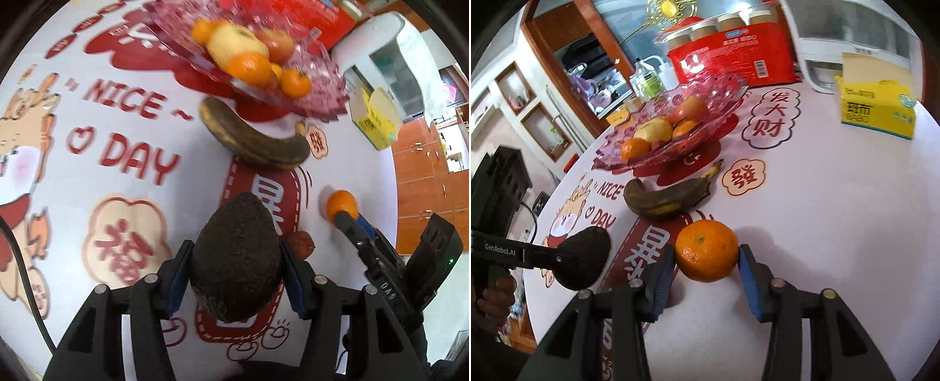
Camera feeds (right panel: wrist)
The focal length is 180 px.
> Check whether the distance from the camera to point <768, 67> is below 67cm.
Yes.
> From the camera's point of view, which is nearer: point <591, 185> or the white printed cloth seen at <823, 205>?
Out of point <591, 185> and the white printed cloth seen at <823, 205>, closest to the camera is the white printed cloth seen at <823, 205>.
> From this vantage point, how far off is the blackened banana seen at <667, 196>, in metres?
Seen from the camera, the blackened banana seen at <667, 196> lies at a depth of 0.182m.
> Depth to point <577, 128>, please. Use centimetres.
Point <577, 128> lies at roughly 122.6cm from the camera.
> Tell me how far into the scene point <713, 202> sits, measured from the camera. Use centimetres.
The distance from the camera to point <713, 202> is 19.1cm.
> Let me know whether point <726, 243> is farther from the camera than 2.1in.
Yes.
